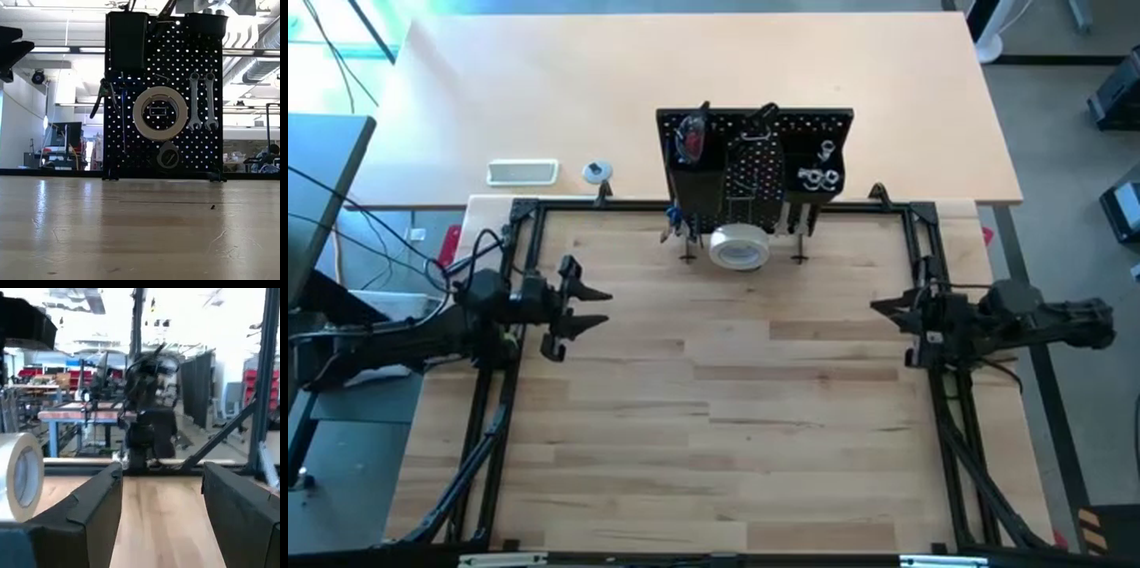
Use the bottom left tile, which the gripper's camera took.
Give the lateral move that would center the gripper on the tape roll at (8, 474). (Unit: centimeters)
For the tape roll at (8, 474): 16.3cm left.
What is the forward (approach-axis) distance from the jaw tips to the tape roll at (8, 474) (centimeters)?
15.3cm in the pointing direction.
